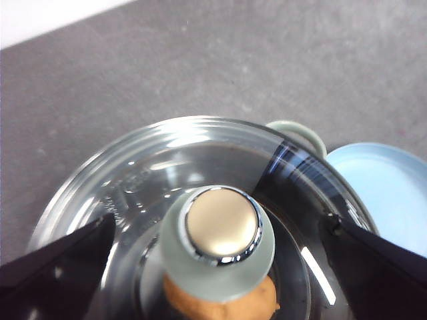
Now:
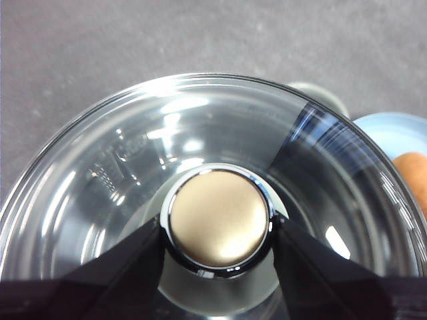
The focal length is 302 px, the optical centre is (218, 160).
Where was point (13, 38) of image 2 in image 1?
[18, 82]
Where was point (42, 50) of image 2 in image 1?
[46, 93]
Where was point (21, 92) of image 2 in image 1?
[27, 132]
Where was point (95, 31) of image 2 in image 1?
[95, 75]
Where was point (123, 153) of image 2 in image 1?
[129, 186]
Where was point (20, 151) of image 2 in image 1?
[26, 187]
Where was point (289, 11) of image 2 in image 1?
[270, 54]
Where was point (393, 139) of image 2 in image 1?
[369, 166]
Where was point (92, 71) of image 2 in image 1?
[94, 111]
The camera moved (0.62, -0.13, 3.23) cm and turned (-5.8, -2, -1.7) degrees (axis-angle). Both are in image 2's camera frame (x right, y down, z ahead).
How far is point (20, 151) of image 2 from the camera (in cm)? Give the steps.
Same point in image 1: (26, 187)
Lens distortion: small
Without the rotation = (26, 187) rotated by (5.8, 2, 1.7) degrees = (41, 151)
Parallax in x = 41 − 20 = 21 px
Pixels from centre = 41 − 218 = -177 px
Depth = (focal length × move right − pixels from centre × move ahead) ÷ parallax = (302 × 0.62 − (-177) × 3.23) ÷ 21 = (187.24 − (-571.71)) ÷ 21 = 758.95 ÷ 21 = 36.1 cm
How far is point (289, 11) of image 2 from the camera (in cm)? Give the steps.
Same point in image 1: (270, 54)
Lens distortion: small
Without the rotation = (270, 54) rotated by (5.8, 2, 1.7) degrees = (287, 19)
Parallax in y = 19 − 11 = 8 px, too small to triangulate
Estimated depth ≈ 48.8 cm
